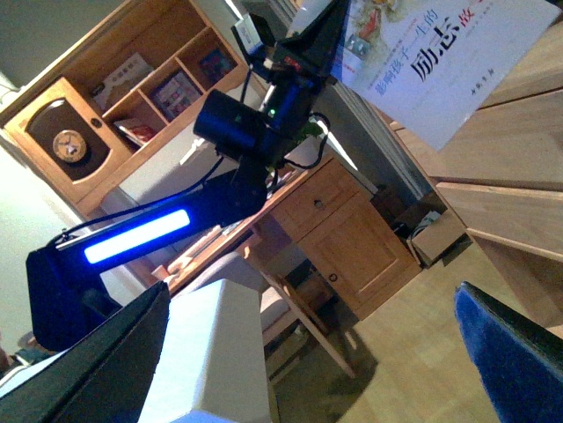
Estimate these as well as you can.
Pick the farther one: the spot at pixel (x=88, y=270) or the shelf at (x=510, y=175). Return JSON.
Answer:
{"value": "shelf at (x=510, y=175)"}
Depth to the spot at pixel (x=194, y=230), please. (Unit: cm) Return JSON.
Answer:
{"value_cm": 39.2}
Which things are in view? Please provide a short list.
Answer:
Robot arm, book, wooden cabinets, shelves, chair, floor, gripper fingers
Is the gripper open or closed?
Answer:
The gripper is open.
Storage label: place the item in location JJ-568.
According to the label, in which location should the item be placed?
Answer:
JJ-568
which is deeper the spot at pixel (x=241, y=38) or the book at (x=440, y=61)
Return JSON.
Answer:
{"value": "spot at pixel (x=241, y=38)"}
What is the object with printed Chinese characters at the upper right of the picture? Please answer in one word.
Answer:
Book
